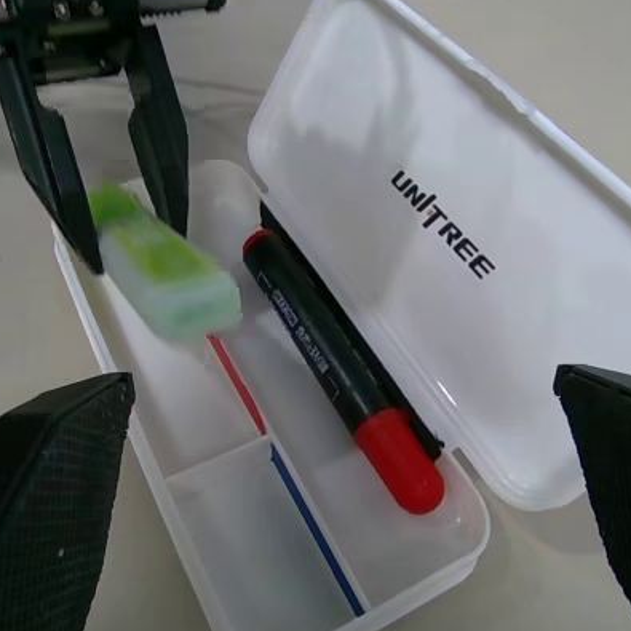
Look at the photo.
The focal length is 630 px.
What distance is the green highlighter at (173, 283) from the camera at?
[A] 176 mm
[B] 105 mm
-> [A] 176 mm
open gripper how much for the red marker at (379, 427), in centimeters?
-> 1.6 cm
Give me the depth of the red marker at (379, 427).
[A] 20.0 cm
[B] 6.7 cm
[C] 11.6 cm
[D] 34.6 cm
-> [A] 20.0 cm
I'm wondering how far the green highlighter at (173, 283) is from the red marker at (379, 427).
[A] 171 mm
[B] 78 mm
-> [B] 78 mm
